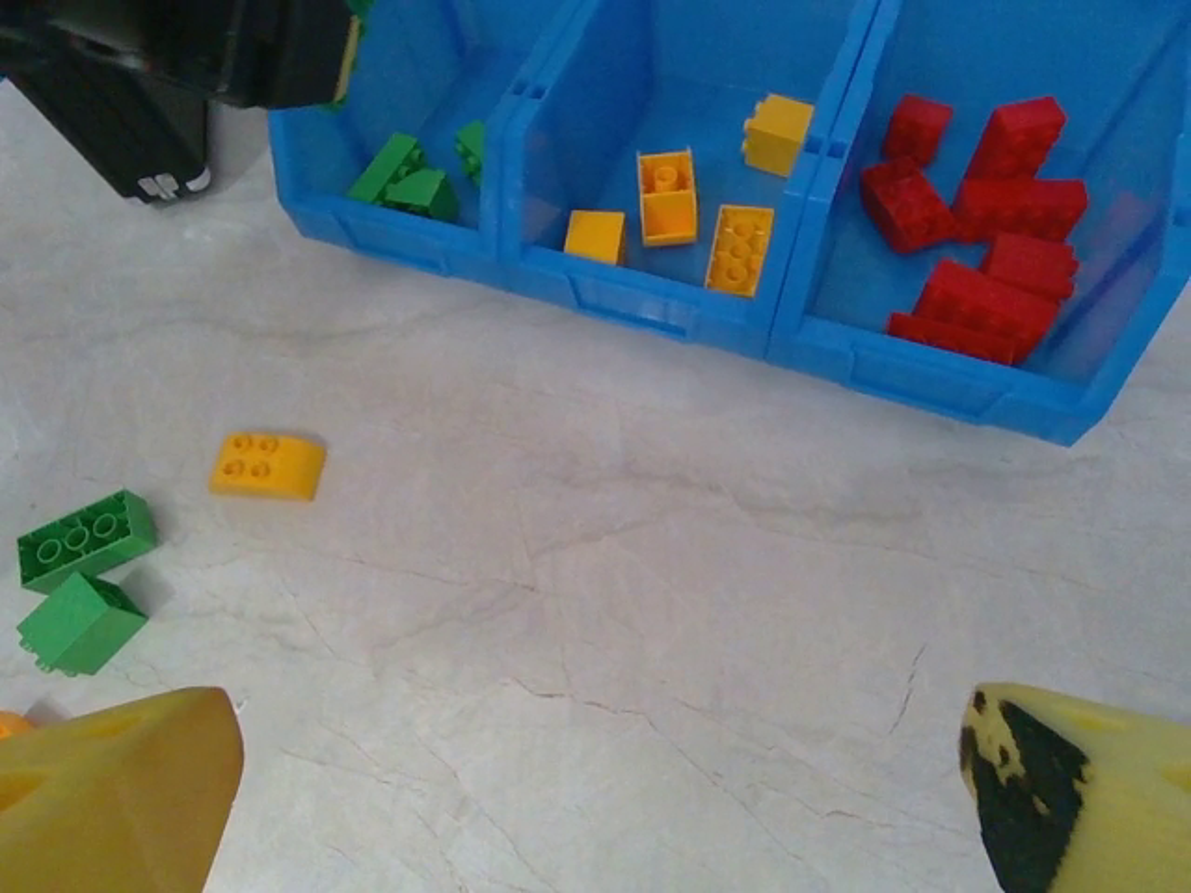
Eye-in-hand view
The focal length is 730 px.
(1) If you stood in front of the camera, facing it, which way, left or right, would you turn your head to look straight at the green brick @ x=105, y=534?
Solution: right
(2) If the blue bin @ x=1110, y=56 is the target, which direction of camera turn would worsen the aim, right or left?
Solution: left
